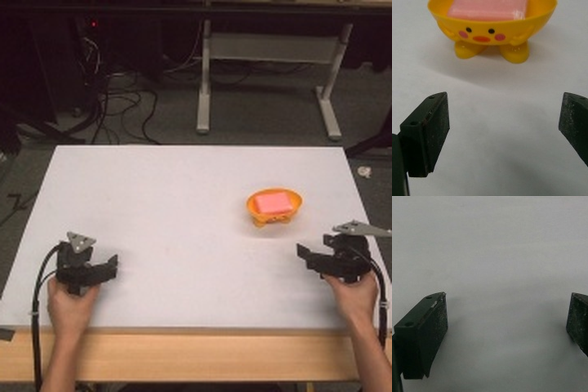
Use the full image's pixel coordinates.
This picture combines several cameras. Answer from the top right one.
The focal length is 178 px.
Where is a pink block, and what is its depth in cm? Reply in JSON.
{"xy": [487, 9], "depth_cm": 16.7}
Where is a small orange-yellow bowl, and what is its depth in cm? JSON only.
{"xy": [492, 24], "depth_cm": 15.0}
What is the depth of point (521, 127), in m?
0.158
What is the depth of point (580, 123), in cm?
8.5
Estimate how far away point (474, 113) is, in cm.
17.0
